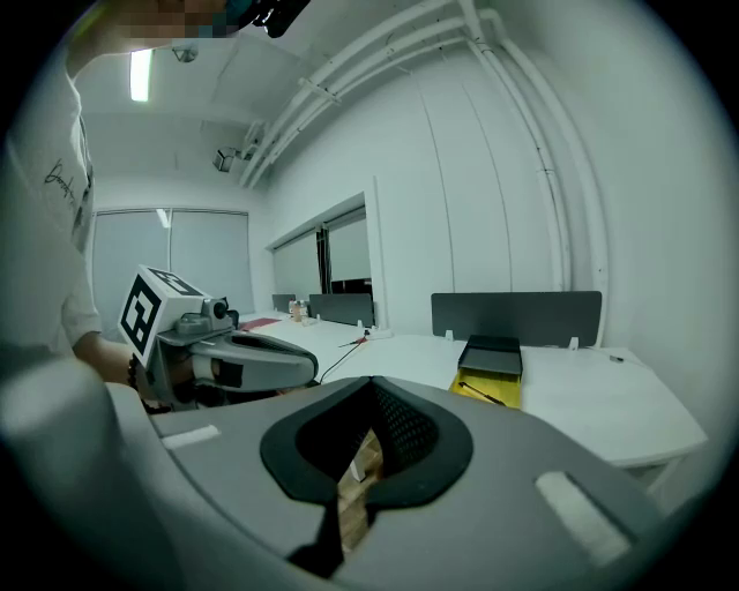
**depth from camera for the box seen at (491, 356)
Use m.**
0.521 m

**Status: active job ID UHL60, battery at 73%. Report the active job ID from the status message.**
The active job ID is UHL60.

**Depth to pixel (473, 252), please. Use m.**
0.833 m

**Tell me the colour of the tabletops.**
The tabletops are white.

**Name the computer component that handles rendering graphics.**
The GPU (graphics processing unit).

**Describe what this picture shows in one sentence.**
A fisheye view of a white room with long white tables, dark desk dividers and pipes along the wall, with a gray gripper in the foreground and a person at the left holding another gripper with a marker cube on it.

